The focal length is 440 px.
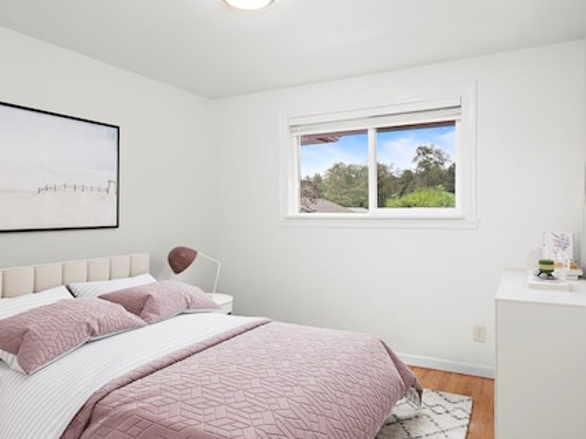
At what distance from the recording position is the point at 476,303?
3.26 meters

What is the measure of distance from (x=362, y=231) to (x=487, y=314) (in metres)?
1.18

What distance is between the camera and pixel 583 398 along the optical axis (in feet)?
6.25

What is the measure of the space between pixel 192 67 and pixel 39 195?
4.90 feet

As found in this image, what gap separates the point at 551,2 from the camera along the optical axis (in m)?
2.41

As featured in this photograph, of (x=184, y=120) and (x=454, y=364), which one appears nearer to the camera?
(x=454, y=364)

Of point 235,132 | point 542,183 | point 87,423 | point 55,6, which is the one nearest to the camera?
point 87,423

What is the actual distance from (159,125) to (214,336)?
2149 mm

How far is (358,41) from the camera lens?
2.98 meters

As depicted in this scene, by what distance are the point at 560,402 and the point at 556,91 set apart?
2.11 metres

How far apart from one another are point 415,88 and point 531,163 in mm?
1063

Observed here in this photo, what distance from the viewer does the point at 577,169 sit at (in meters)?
2.93

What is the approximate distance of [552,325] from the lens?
196 cm

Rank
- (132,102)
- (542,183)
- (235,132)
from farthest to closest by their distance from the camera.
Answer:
(235,132), (132,102), (542,183)

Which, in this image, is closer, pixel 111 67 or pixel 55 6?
pixel 55 6

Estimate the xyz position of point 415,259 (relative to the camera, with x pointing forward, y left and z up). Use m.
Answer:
(3.50, -0.99, -0.33)

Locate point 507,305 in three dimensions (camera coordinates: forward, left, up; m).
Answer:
(2.05, -1.03, -0.41)

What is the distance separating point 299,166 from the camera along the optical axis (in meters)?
4.24

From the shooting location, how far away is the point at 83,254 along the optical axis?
3.27m

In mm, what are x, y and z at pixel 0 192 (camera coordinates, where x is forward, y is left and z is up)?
(2793, 1805, 163)

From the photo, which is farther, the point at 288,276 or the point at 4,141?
the point at 288,276

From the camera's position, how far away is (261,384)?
1.89 m

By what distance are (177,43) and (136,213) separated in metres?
1.41
